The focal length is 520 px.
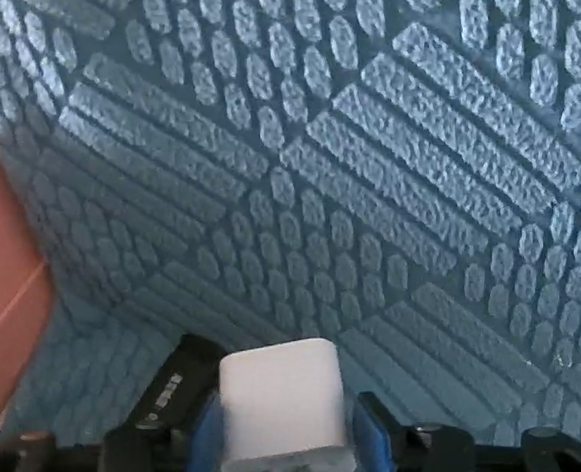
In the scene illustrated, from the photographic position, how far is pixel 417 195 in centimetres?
14.4

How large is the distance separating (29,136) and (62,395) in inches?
4.42

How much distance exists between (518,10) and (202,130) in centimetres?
9.4

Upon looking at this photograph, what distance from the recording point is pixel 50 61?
147 mm

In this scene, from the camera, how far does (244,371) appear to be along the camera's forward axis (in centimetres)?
12.9

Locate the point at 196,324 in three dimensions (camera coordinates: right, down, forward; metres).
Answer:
(-0.038, 0.035, 0.208)

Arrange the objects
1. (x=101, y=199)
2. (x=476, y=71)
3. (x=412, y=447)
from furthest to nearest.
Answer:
(x=101, y=199) → (x=476, y=71) → (x=412, y=447)

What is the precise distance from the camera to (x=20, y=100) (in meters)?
0.16

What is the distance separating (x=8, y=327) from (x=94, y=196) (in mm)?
82

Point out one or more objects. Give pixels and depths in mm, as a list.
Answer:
- white plug-in charger (284, 411): 121 mm
- blue quilted backrest (419, 91): 125 mm

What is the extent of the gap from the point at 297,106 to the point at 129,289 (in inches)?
4.30

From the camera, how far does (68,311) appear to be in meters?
0.22

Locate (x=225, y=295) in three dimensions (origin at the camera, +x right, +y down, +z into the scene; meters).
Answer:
(-0.024, 0.022, 0.191)

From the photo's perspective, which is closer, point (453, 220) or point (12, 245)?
point (453, 220)

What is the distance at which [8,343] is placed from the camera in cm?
20.8

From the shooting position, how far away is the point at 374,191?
148mm

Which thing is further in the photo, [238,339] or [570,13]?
[238,339]

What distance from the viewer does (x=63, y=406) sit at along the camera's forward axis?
0.20 meters
